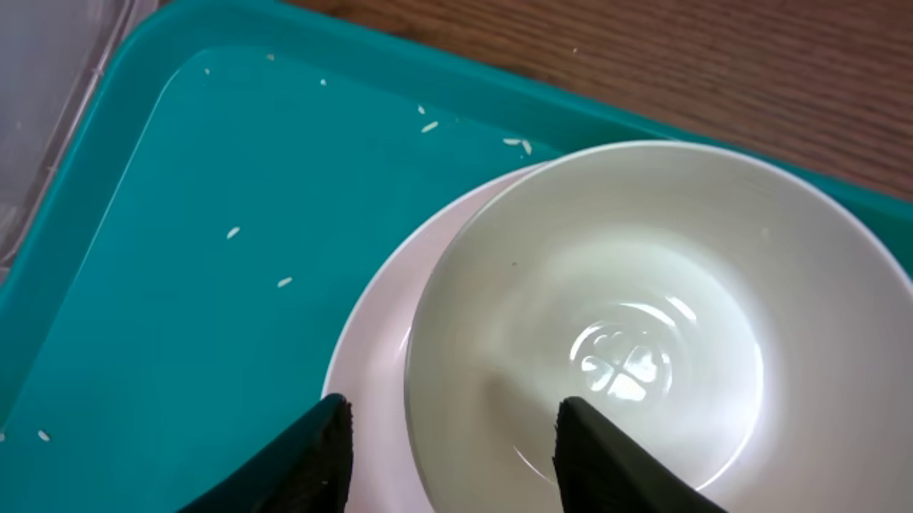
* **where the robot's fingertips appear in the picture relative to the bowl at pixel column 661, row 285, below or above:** below
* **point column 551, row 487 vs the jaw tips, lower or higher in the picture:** lower
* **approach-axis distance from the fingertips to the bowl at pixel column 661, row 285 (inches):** 2.0
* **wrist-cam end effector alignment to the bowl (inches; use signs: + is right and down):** 2.5, -0.2
